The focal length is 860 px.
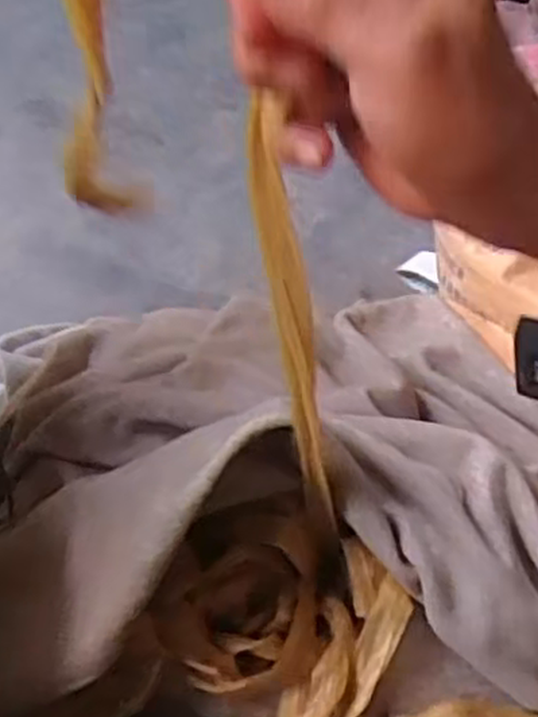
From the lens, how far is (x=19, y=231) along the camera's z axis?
46.01 inches

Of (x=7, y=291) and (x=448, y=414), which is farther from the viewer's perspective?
(x=7, y=291)

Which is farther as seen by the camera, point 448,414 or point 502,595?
point 448,414

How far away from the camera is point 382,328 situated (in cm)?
77.5

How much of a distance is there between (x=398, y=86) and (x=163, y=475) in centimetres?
33.2

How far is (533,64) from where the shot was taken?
1.032 meters

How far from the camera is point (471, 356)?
2.299ft

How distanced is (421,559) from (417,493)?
41 mm

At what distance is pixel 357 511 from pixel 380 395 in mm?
115

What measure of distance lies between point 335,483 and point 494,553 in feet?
0.371

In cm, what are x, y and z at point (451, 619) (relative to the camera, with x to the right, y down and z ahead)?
(11.4, 16.3, 53.0)

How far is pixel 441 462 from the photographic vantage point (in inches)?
22.33

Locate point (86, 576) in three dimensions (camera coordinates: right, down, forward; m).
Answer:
(-0.106, 0.128, 0.510)

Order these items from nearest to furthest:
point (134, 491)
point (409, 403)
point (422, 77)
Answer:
point (422, 77), point (134, 491), point (409, 403)

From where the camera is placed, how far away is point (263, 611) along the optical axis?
0.578 metres

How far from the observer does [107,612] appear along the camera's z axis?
49.0 centimetres

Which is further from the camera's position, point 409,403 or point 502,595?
point 409,403

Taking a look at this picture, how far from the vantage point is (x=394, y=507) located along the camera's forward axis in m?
0.537

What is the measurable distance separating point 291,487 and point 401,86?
0.372 metres

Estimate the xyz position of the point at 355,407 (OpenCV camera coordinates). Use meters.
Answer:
(0.061, 0.034, 0.599)

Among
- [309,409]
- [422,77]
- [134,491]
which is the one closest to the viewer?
[422,77]

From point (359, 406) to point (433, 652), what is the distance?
174 millimetres

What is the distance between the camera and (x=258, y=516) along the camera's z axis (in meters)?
0.568
